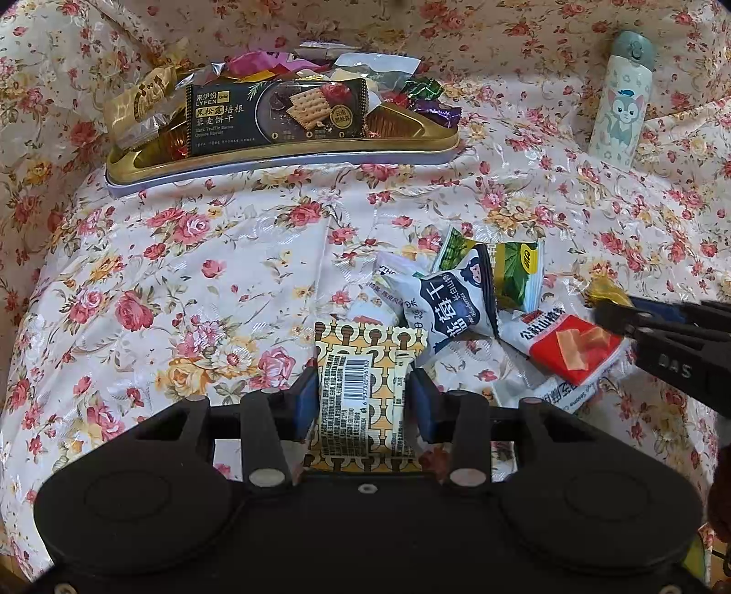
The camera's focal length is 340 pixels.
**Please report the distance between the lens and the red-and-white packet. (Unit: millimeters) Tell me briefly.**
155 mm, roughly.

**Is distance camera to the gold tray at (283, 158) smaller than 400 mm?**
yes

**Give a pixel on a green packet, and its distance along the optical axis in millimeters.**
(516, 270), 180 mm

